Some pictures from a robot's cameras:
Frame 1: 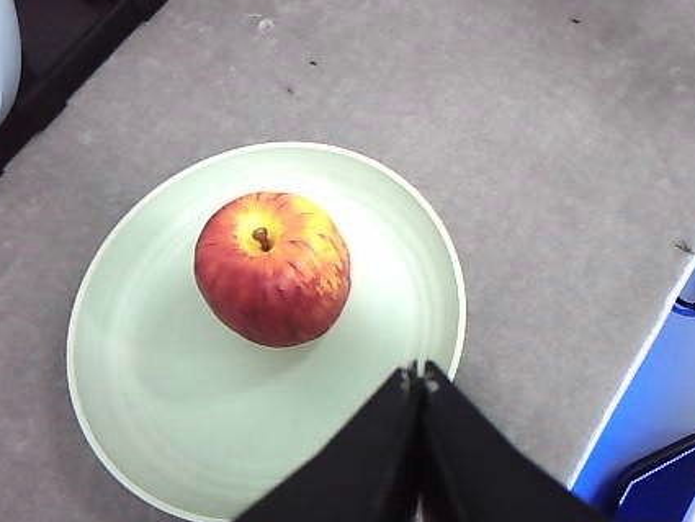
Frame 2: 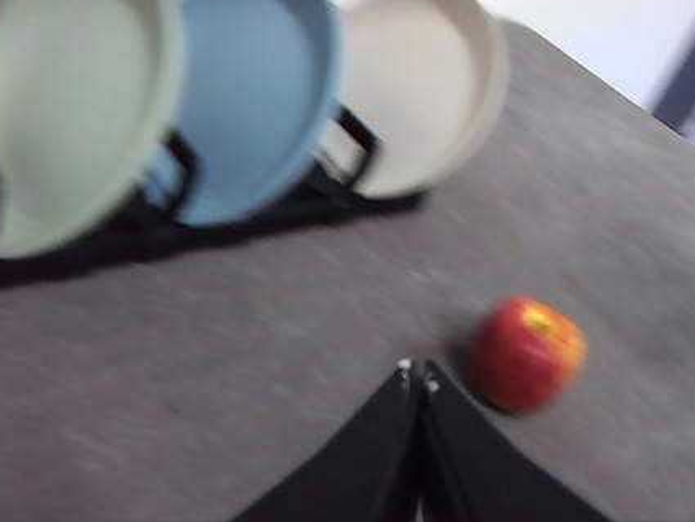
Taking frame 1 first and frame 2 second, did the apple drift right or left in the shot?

Right.

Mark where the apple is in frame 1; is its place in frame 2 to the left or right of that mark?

Right.

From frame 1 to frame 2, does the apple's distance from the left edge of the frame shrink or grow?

Grow.

